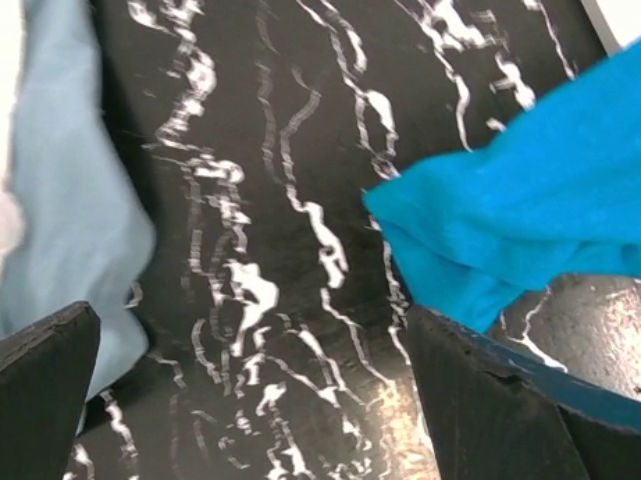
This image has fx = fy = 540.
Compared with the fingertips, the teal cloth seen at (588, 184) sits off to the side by 5.5 inches to the right.
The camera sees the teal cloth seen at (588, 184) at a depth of 8.9 inches.
